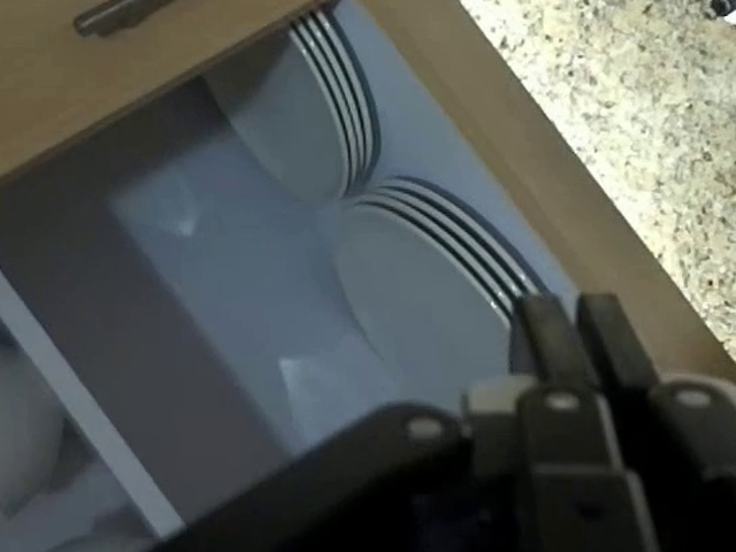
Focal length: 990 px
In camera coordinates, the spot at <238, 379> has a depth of 0.874m.
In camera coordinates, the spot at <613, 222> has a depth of 0.688m.
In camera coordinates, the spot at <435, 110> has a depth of 0.684m.
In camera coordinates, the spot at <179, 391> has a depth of 0.860m.
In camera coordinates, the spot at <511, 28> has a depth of 1.053m.
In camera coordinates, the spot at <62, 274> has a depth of 0.857m.
